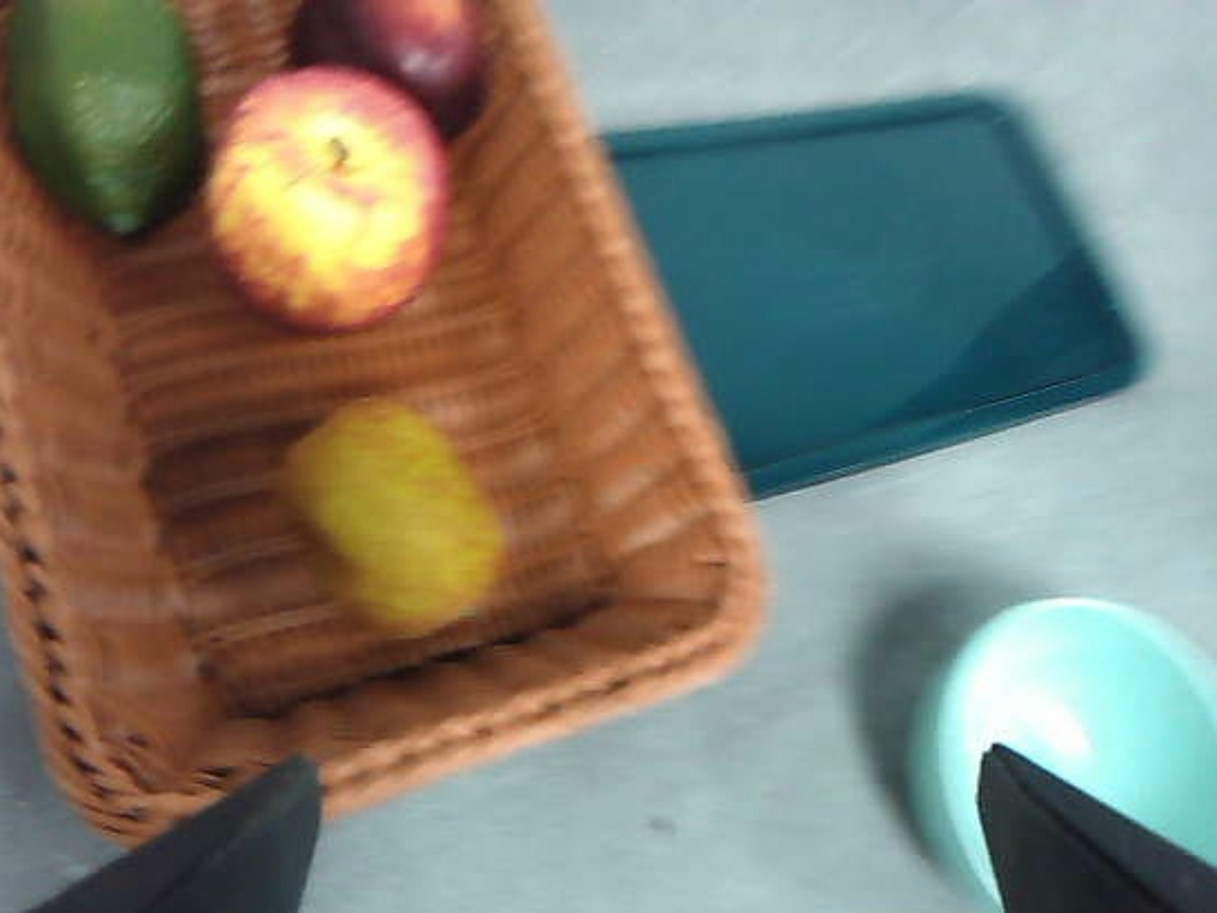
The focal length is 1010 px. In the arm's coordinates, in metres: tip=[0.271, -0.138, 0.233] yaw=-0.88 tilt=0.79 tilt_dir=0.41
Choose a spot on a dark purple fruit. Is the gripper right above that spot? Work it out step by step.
Dark purple fruit: pixel (397, 36)
Spot straight below the gripper: (473, 889)
Gap right in the picture: about -0.049 m
Gap up in the picture: about 0.243 m
Picture right, in the arm's axes = (cos(yaw), sin(yaw)) = (cos(-0.88), sin(-0.88)) = (0.637, -0.771)
Picture up, in the arm's axes = (-sin(yaw), cos(yaw)) = (0.771, 0.637)
Move = gap right * picture right + gap up * picture up = -0.049 * (0.637, -0.771) + 0.243 * (0.771, 0.637) = (0.156, 0.193) m
New position = tip + move = (0.271, -0.138) + (0.156, 0.193) = (0.427, 0.055) m
Length of the move = sqrt(0.156^2 + 0.193^2) = 0.248 m
Lined up (within 0.02 m)? 0.248 >= 0.02, so no
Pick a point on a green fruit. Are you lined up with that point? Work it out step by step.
Green fruit: pixel (105, 101)
Spot straight below the gripper: (473, 889)
Gap right in the picture: about -0.126 m
Gap up in the picture: about 0.207 m
Picture right, in the arm's axes = (cos(yaw), sin(yaw)) = (cos(-0.88), sin(-0.88)) = (0.637, -0.771)
Picture up, in the arm's axes = (-sin(yaw), cos(yaw)) = (0.771, 0.637)
Move = gap right * picture right + gap up * picture up = -0.126 * (0.637, -0.771) + 0.207 * (0.771, 0.637) = (0.079, 0.229) m
New position = tip + move = (0.271, -0.138) + (0.079, 0.229) = (0.350, 0.091) m
Length of the move = sqrt(0.079^2 + 0.229^2) = 0.242 m
Lined up (within 0.02 m)? 0.242 >= 0.02, so no
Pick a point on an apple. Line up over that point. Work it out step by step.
Apple: pixel (328, 194)
Spot straight below the gripper: (473, 889)
Gap right in the picture: about -0.062 m
Gap up in the picture: about 0.178 m
Picture right, in the arm's axes = (cos(yaw), sin(yaw)) = (cos(-0.88), sin(-0.88)) = (0.637, -0.771)
Picture up, in the arm's axes = (-sin(yaw), cos(yaw)) = (0.771, 0.637)
Move = gap right * picture right + gap up * picture up = -0.062 * (0.637, -0.771) + 0.178 * (0.771, 0.637) = (0.098, 0.161) m
New position = tip + move = (0.271, -0.138) + (0.098, 0.161) = (0.369, 0.023) m
Length of the move = sqrt(0.098^2 + 0.161^2) = 0.188 m
Lined up before moving (within 0.02 m)? 0.188 >= 0.02, so no
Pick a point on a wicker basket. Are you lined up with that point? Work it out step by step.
Wicker basket: pixel (659, 524)
Spot straight below the gripper: (473, 889)
Gap right in the picture: about 0.047 m
Gap up in the picture: about 0.109 m
Picture right, in the arm's axes = (cos(yaw), sin(yaw)) = (cos(-0.88), sin(-0.88)) = (0.637, -0.771)
Picture up, in the arm's axes = (-sin(yaw), cos(yaw)) = (0.771, 0.637)
Move = gap right * picture right + gap up * picture up = 0.047 * (0.637, -0.771) + 0.109 * (0.771, 0.637) = (0.114, 0.033) m
New position = tip + move = (0.271, -0.138) + (0.114, 0.033) = (0.385, -0.105) m
Length of the move = sqrt(0.114^2 + 0.033^2) = 0.119 m
Lined up (within 0.02 m)? 0.119 >= 0.02, so no
